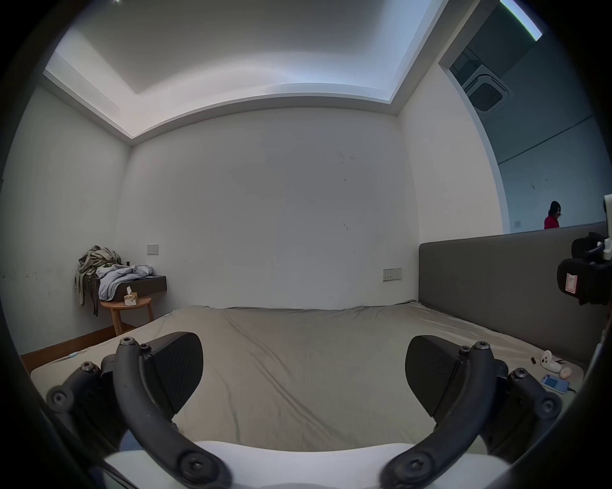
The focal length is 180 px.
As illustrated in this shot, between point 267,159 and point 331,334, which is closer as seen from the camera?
point 331,334

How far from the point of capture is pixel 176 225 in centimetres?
136.9

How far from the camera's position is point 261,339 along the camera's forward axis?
840mm

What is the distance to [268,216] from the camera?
1.388 meters

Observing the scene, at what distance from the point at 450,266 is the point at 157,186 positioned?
2.614 metres

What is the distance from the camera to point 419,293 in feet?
4.253

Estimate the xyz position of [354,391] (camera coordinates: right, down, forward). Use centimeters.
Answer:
(15.4, 47.0, 44.7)

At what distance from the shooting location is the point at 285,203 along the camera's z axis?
1.395 meters

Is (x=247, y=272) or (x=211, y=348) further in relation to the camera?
(x=247, y=272)

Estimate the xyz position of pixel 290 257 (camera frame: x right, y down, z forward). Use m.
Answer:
(-0.122, 0.092, 1.375)

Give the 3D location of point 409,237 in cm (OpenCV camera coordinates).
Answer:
(87.9, -6.8, 138.9)

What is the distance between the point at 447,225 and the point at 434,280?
16.31 inches

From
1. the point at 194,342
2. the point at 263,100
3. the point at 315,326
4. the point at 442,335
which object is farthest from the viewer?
the point at 263,100

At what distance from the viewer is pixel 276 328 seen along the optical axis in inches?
39.09

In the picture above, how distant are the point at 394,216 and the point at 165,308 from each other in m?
2.262

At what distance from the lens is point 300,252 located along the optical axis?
137.8 centimetres

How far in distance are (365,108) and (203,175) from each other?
1696 mm

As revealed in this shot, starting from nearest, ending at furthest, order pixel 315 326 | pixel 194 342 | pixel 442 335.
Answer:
1. pixel 194 342
2. pixel 442 335
3. pixel 315 326

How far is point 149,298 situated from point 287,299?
111.8 centimetres

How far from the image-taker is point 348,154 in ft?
4.670

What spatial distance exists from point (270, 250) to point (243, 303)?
490mm

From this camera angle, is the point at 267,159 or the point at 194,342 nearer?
the point at 194,342

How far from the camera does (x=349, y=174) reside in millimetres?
1413
